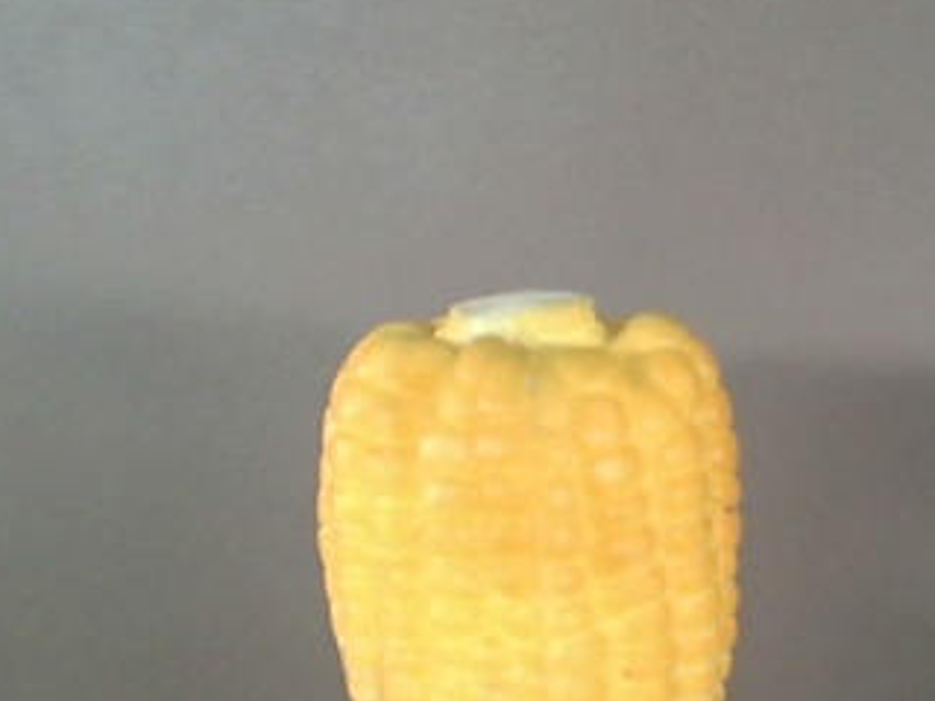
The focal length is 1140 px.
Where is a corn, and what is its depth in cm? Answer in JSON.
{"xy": [531, 494], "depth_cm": 11.5}
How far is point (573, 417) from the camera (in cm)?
11.7
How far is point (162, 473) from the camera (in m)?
0.29
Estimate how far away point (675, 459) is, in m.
0.12
